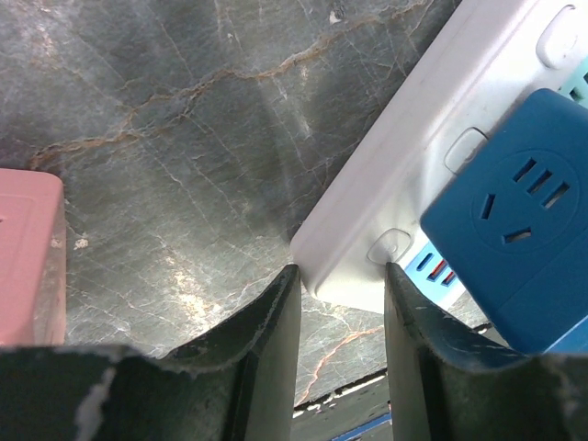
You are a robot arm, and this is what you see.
Q1. Measuring distance in pixels from the image's bottom edge, which of the pink adapter or the white power strip is closer?
(A) the white power strip
(B) the pink adapter
A1. (B)

Q2. If the arm carries something sideways from the pink adapter to the blue cube socket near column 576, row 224, which direction does it move across the picture, right or left?
(A) right
(B) left
A2. (A)

Q3. If I tell someone standing where the camera is to look right of the white power strip to find the pink adapter, is that correct advice?
(A) no
(B) yes
A3. (A)

Q4. When handing tools across in bottom-to-top image order, which of the pink adapter or the white power strip passes over first?
(A) the white power strip
(B) the pink adapter
A4. (B)

Q5. Compared with the right side of the image, does the left side show less or more of the white power strip?
(A) more
(B) less
A5. (B)

